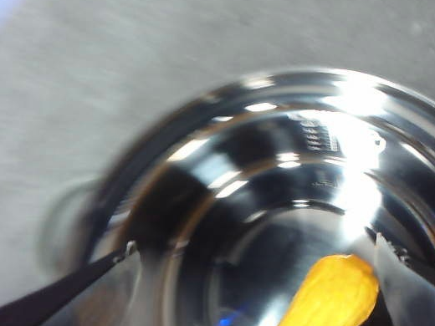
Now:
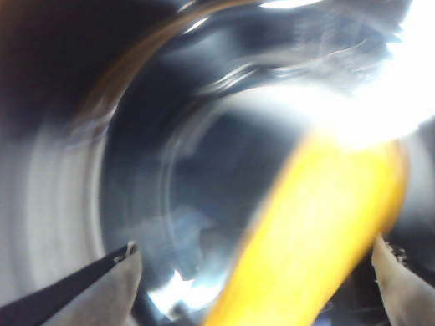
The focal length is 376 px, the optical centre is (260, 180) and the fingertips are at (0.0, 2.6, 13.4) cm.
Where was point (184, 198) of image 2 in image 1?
[227, 300]
